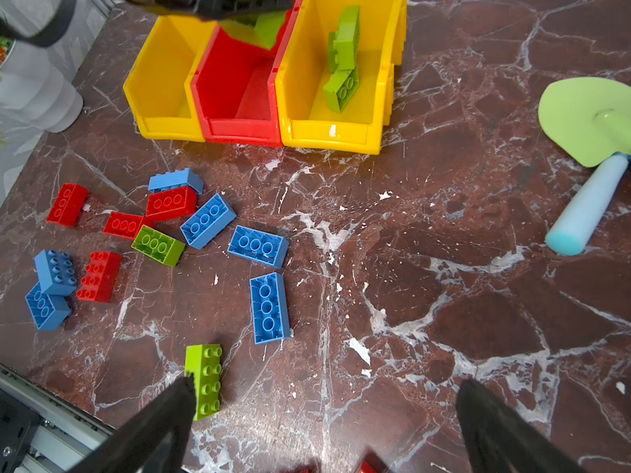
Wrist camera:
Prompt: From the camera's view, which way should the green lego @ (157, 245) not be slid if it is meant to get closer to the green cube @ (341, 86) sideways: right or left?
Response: left

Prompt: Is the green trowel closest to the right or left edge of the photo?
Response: right

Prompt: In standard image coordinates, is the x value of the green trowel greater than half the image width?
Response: yes

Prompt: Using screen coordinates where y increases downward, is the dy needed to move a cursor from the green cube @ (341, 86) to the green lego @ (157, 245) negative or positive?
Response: positive

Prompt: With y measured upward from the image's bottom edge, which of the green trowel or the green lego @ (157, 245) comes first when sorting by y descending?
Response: the green trowel

